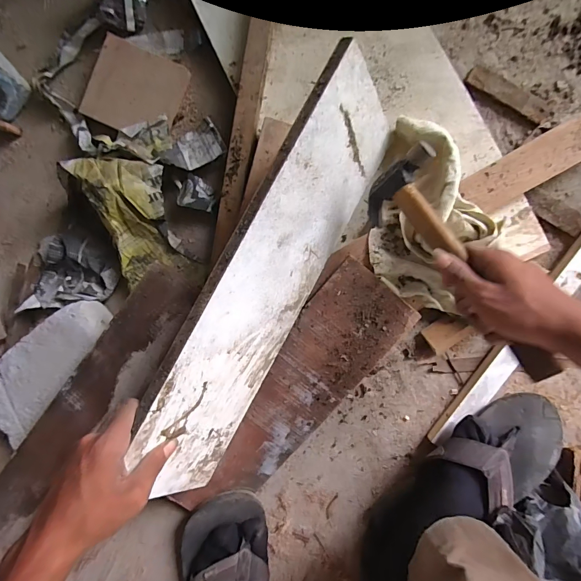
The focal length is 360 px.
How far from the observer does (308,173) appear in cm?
36.4

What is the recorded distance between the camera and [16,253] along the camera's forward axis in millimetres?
541

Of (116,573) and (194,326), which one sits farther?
(116,573)

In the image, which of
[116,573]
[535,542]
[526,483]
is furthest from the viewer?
[116,573]

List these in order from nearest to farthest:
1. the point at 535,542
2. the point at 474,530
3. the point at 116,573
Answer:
the point at 474,530, the point at 535,542, the point at 116,573

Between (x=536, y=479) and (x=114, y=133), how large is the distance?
71.2 centimetres

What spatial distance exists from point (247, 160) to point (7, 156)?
0.372m

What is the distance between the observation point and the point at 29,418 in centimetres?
47.0

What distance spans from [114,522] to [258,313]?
222 mm

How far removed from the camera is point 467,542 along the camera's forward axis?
306mm

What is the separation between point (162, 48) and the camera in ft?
1.658

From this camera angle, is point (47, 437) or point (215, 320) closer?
point (215, 320)

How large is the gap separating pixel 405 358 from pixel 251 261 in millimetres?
264

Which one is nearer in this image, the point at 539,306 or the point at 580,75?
the point at 539,306

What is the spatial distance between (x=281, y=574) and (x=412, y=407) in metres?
0.302

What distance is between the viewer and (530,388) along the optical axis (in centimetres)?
47.2

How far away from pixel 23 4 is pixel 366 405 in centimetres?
76.1

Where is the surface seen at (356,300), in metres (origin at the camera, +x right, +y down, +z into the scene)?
(0.083, 0.013, 0.449)

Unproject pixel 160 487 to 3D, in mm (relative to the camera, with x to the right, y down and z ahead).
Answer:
(-137, 207, 380)

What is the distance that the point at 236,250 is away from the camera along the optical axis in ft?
1.091

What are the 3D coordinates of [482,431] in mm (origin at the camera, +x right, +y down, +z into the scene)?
(226, 166, 425)

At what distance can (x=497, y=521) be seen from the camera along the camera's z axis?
396 mm

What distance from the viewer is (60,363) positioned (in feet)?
1.516
